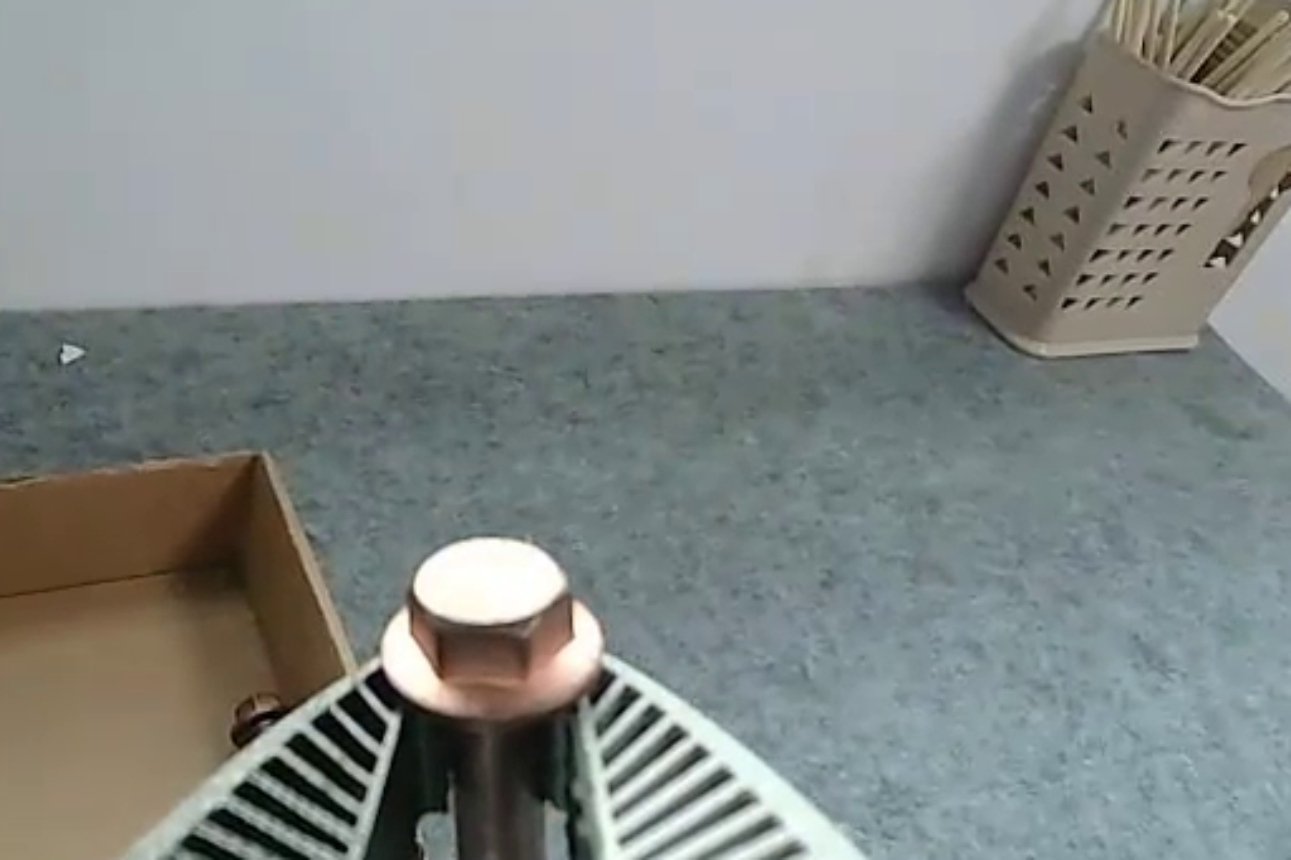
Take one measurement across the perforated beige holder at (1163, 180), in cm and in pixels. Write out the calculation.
Actual size ≈ 15.5 cm
Opposite edges: (1083, 354), (1212, 94)
Size in pixels = √((1212 − 1083)² + (354 − 94)²) = 290 px
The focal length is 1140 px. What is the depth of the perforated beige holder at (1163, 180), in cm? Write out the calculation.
Distance from the camera = focal length × actual size / size in pixels = 1140 × 15.5 / 290 = 60.9 cm
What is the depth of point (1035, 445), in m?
0.578
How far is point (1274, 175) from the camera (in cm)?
60.4
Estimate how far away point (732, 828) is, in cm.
9.6
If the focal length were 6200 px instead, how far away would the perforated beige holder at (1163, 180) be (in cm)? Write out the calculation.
Distance from the camera = focal length × actual size / size in pixels = 6200 × 15.5 / 290 = 331.4 cm
